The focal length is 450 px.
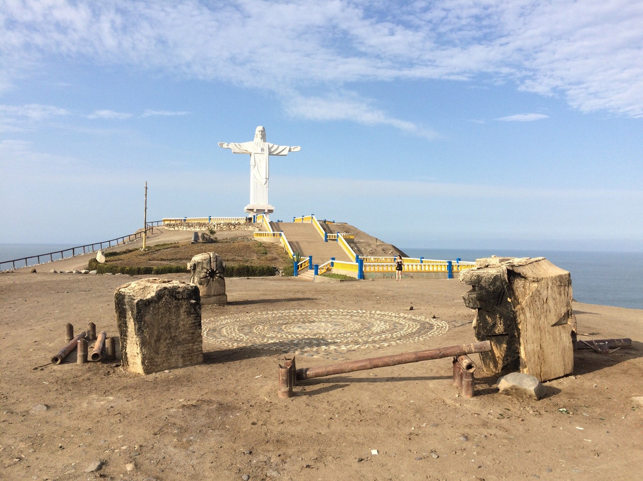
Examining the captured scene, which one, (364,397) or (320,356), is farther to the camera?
(320,356)

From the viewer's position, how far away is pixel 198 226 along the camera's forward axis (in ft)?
160

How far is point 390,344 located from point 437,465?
4.80 metres

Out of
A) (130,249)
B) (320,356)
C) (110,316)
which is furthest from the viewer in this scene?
(130,249)

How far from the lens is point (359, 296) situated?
17.0m

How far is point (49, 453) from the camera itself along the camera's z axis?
483 centimetres

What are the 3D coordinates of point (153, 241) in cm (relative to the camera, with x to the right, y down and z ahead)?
(-1618, 9, 4309)

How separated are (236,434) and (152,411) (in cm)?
140

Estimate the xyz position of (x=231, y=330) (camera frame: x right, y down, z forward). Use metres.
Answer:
(-2.21, 2.21, 11.03)

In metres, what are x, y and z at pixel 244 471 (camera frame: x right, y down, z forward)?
(-0.77, 2.31, 4.49)

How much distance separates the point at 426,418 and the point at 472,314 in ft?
25.4

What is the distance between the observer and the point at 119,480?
4.33 metres

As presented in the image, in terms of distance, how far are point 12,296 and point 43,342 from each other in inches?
355

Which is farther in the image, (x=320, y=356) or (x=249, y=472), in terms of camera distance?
(x=320, y=356)

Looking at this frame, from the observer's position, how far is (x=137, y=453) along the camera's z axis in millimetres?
4816

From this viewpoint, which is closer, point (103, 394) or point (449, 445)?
point (449, 445)

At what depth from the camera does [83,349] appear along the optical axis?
8.12m

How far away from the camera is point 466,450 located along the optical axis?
4.78 m

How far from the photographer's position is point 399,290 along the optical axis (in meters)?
18.8

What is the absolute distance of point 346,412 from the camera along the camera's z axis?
5852 millimetres

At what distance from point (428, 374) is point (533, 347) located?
5.41 feet

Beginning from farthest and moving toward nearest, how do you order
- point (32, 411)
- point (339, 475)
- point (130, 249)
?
point (130, 249) → point (32, 411) → point (339, 475)

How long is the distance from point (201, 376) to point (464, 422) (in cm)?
419
